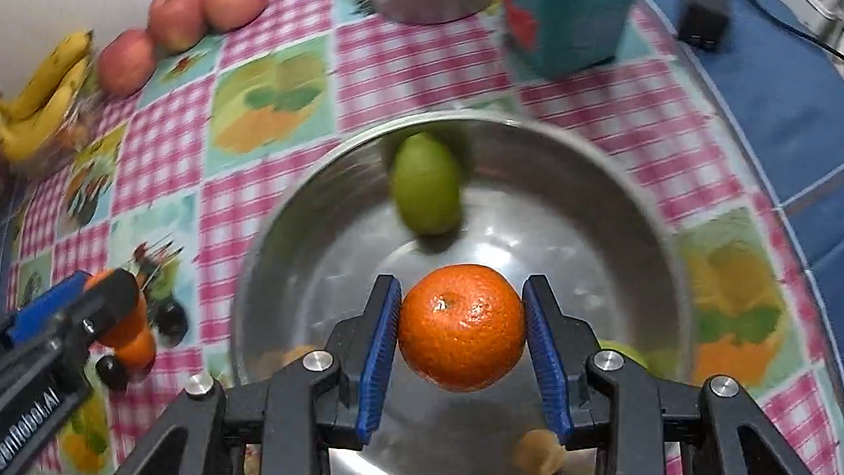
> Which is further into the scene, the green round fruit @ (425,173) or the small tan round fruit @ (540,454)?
the green round fruit
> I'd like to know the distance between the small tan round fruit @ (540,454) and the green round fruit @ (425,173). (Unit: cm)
15.0 cm
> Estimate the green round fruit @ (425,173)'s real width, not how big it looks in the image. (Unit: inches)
1.4 in
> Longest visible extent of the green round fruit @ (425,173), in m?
0.055 m
